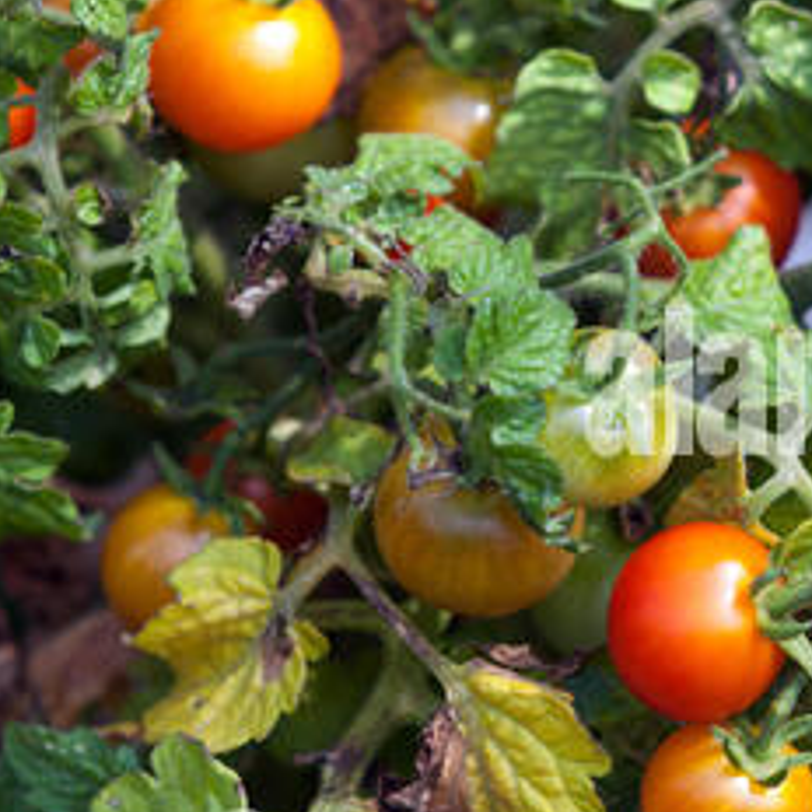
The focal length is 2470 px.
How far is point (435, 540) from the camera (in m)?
0.376
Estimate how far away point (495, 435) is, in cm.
34.7
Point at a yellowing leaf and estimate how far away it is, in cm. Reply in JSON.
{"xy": [229, 649], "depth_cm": 39.4}
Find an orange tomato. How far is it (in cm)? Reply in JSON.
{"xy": [691, 624], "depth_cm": 35.6}
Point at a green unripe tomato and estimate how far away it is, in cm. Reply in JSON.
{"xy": [610, 421], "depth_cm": 35.5}
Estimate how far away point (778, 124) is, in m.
0.425
